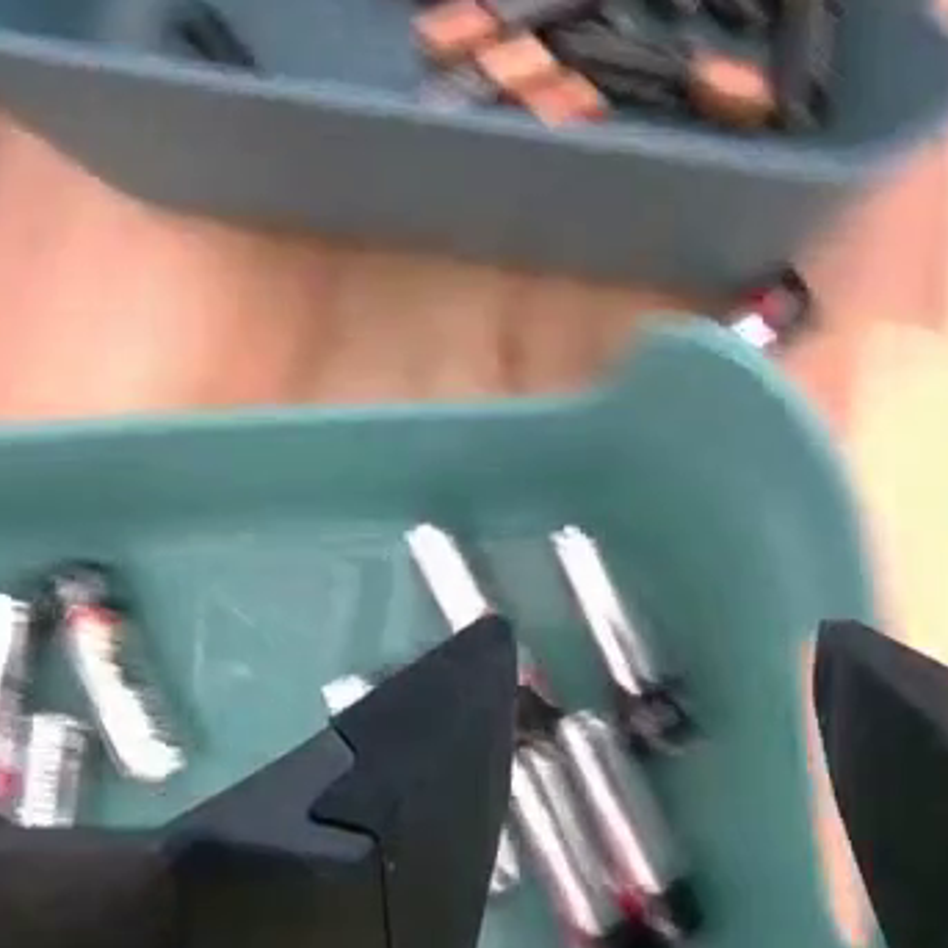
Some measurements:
Question: If the photo were mistakenly rotated 180 degrees and then flipped left-to-right, which side of centre would the black-and-copper battery located at (x=128, y=708) be on, right or left?
Answer: left

Question: To widen the gap between the black-and-silver battery located at (x=656, y=722) and the black-and-copper battery located at (x=128, y=708) by moving only the black-and-silver battery located at (x=656, y=722), should it be shoved left or right in the image?
Answer: right

